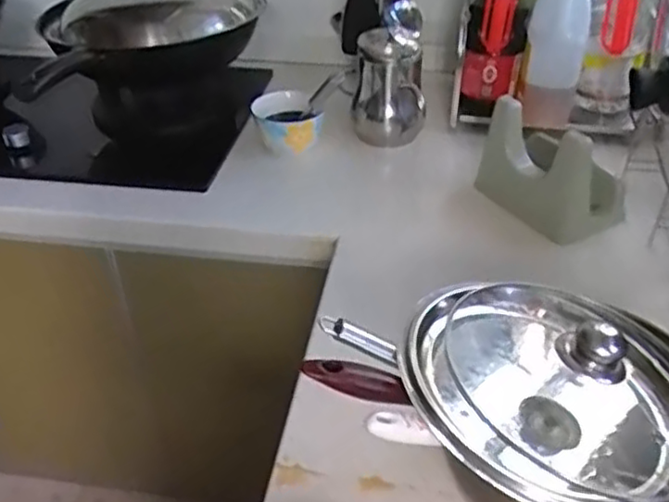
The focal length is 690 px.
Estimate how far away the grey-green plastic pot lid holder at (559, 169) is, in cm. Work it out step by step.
Edge pixels: (484, 143), (625, 217)
Actual size ≈ 20.7 cm
Size in pixels = sqrt((625 - 484)^2 + (217 - 143)^2) = 159 px
Depth = focal length * actual size / size in pixels = 690 * 20.7 / 159 = 89.8 cm
